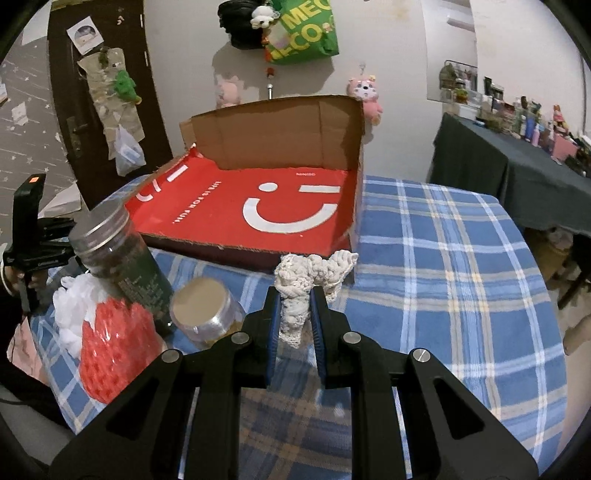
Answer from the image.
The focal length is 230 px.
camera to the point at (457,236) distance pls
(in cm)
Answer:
Roughly 23.8 cm.
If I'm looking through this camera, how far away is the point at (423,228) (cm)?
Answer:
That's 25.7 cm.
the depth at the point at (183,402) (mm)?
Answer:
I'd say 49 mm.
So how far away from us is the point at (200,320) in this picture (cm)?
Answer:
Maybe 11.1 cm.
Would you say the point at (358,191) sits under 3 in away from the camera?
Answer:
no
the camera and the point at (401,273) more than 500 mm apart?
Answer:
no
